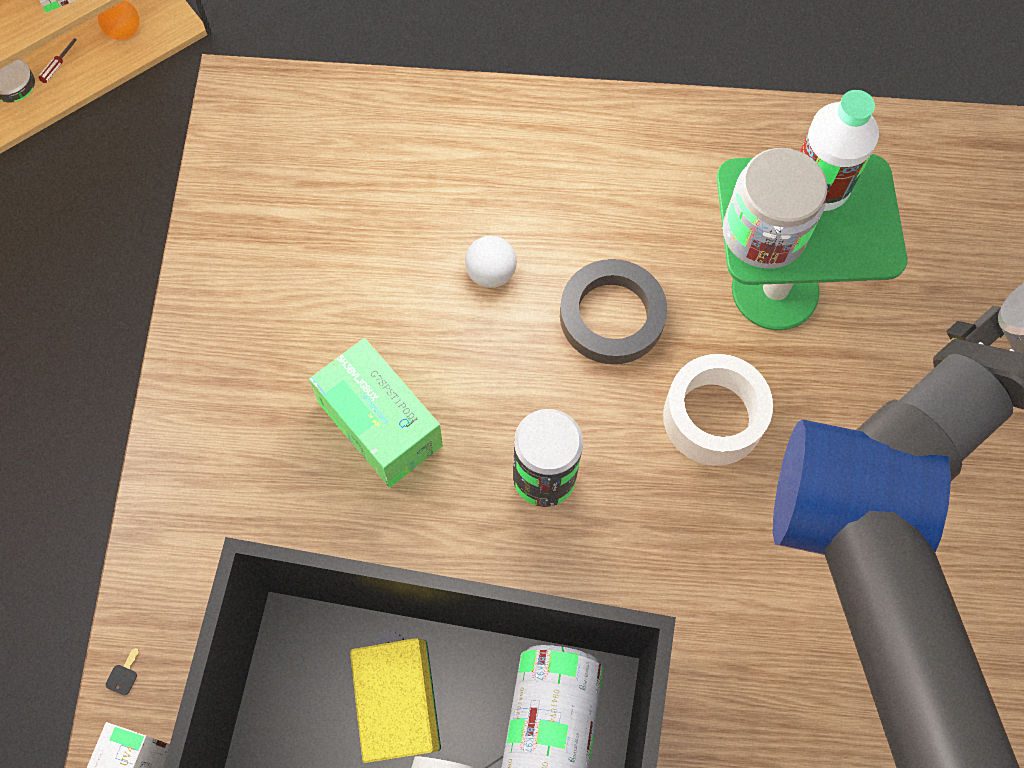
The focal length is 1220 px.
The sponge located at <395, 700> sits 114.0 cm from the camera.
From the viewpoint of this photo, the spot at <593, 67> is 240.2 cm away.
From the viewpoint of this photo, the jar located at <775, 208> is 109.1 cm away.
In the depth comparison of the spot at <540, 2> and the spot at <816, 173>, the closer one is the spot at <816, 173>.
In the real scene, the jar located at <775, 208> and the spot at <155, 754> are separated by 72.4 cm, point to point.
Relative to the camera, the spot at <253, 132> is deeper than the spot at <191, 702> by 40.1 cm.
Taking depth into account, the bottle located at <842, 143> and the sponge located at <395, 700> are 65.6 cm apart.
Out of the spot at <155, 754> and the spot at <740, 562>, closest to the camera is the spot at <155, 754>.
